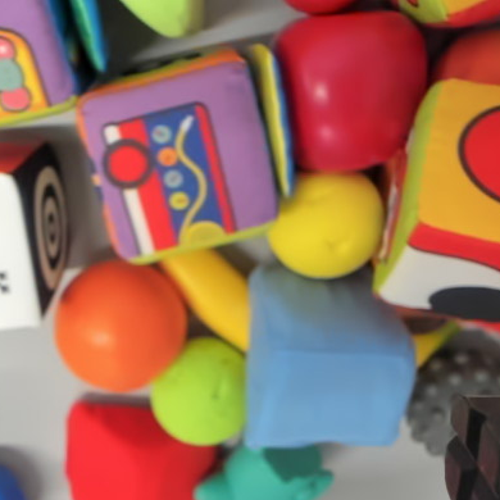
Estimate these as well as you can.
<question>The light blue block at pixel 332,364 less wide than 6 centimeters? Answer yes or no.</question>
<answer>no</answer>
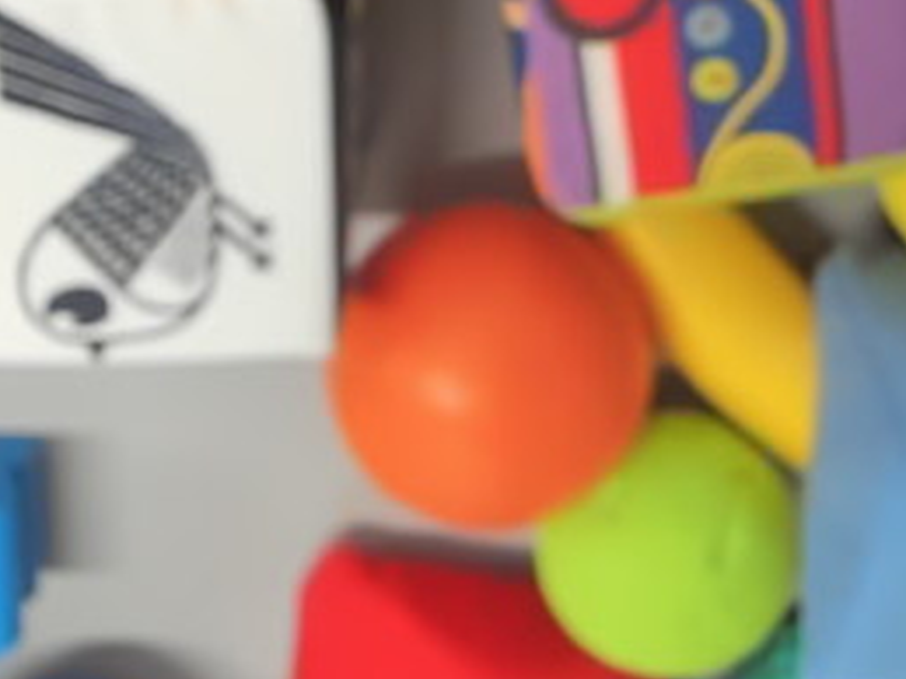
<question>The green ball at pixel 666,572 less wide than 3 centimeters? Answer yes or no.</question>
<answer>no</answer>
